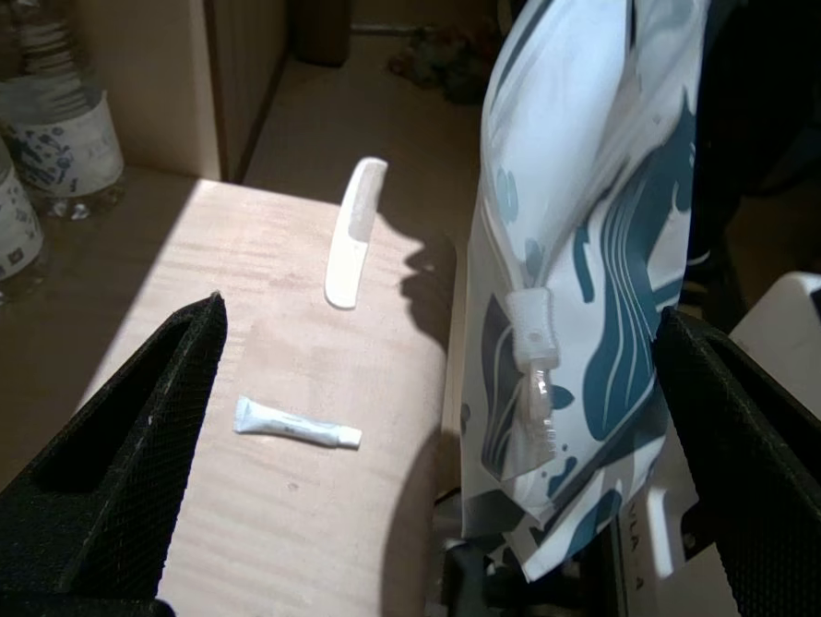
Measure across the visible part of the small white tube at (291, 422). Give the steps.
Real size ≈ 7.2 cm
Edge pixels: (235, 414), (361, 434)
Size in pixels = √((361 − 235)² + (434 − 414)²) = 128 px
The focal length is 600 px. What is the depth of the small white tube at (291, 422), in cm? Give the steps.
Distance = focal length × real size ÷ size in pixels = 600 × 7.2 ÷ 128 = 33.8 cm
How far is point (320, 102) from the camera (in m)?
1.83
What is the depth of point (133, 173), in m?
0.45
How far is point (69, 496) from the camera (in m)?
0.08
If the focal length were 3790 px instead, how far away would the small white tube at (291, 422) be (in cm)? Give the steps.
Distance = focal length × real size ÷ size in pixels = 3790 × 7.2 ÷ 128 = 213.2 cm
